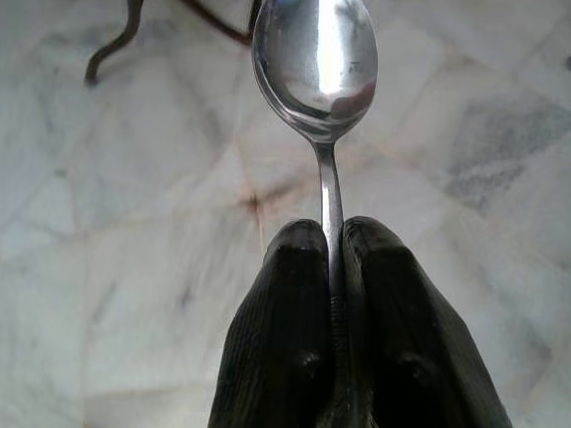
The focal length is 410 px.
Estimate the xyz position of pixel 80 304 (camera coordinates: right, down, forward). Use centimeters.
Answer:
(-42.0, 18.4, 84.9)

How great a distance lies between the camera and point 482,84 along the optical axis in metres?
0.787

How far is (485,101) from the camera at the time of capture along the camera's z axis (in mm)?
779

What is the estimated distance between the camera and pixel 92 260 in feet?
2.838

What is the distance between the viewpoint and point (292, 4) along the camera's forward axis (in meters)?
0.119

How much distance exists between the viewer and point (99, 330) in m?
0.826

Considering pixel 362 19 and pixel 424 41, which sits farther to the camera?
pixel 424 41

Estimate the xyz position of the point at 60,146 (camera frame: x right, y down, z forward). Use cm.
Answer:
(-52.5, -15.8, 95.7)

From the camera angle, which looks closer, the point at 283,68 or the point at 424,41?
the point at 283,68

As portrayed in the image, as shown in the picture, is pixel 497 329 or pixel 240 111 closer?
pixel 497 329

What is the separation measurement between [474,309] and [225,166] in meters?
0.538

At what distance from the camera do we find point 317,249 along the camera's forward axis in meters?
0.077

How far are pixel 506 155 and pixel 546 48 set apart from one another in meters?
0.247

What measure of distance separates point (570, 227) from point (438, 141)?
0.281 meters

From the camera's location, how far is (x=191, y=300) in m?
0.789

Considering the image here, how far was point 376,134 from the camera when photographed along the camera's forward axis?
31.42 inches

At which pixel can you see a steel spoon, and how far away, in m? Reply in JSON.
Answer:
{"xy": [317, 56], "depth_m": 0.118}

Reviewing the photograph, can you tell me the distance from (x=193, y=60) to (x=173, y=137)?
0.644 ft
